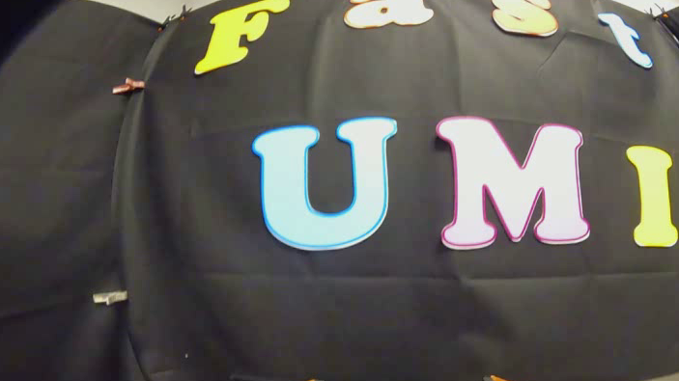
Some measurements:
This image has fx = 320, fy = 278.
Query: Checking: how far is the point at (x=657, y=216) from my camera right now in centimeters? Tell me briefly.
Result: Around 50.3 centimetres.
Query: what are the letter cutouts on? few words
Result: a dark fabric backdrop
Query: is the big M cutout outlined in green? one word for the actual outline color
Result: Pink
Query: How far into the scene is the point at (x=559, y=171), counting from the camera in centimeters? Answer in a sentence.
Result: Its depth is about 60.1 centimetres.
Query: Give me the difference in range between the point at (x=267, y=37) and the black cloth at (x=397, y=309), the first being farther. Use centimeters. Answer in a sentence.
Result: It's 21.0 centimetres deeper.
Query: At what distance from the camera does the point at (x=460, y=349) appear in centimeters? Tell me briefly.
Result: 57.2 centimetres from the camera.
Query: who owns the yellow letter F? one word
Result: Unknown
